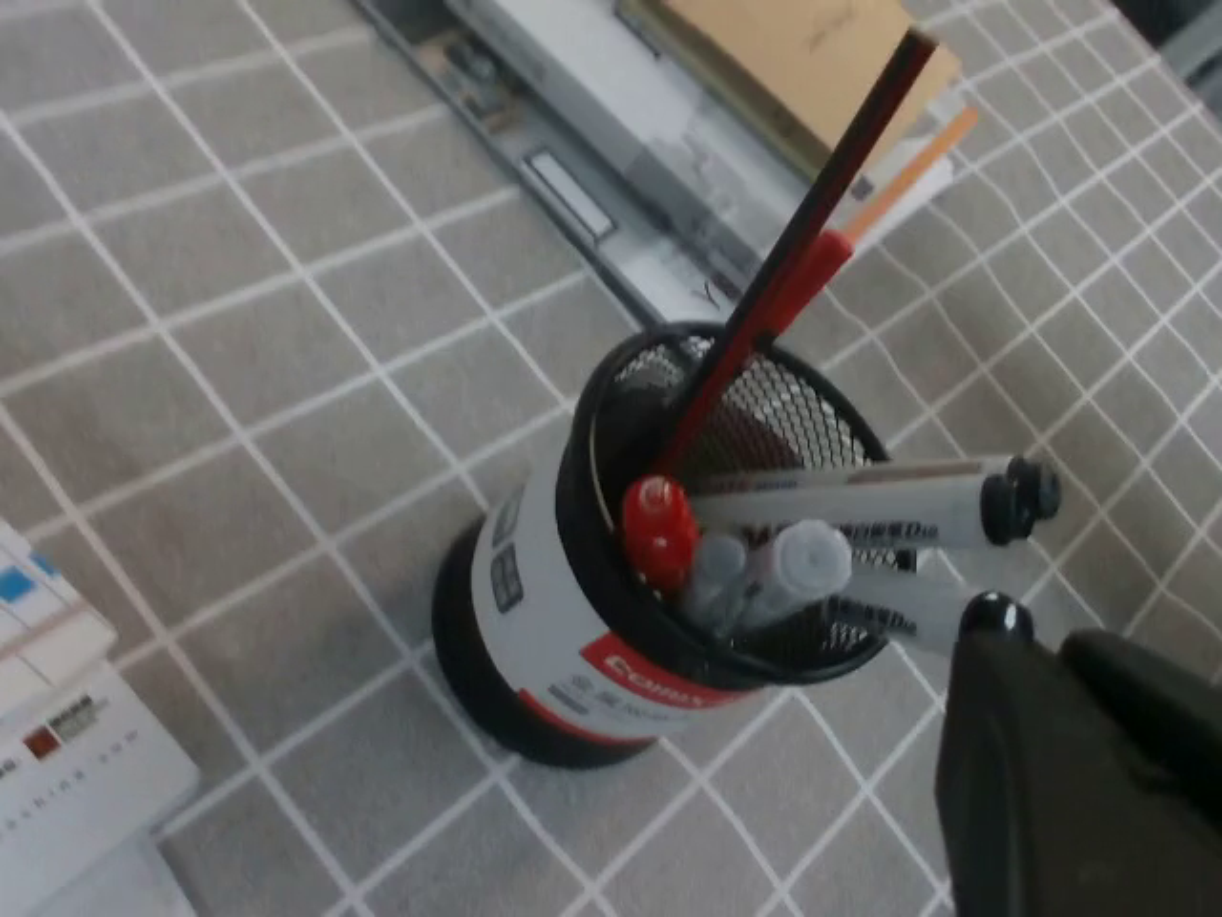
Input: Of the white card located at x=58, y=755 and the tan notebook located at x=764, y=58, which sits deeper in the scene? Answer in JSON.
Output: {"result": "tan notebook"}
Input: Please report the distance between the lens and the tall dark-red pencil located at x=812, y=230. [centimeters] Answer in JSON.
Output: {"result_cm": 24.3}
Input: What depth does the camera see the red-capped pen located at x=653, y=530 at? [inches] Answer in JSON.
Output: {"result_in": 9.0}
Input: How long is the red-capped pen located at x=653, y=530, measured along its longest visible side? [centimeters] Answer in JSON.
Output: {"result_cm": 2.4}
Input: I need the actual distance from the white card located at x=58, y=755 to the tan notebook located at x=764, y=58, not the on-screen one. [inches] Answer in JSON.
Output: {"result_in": 13.7}
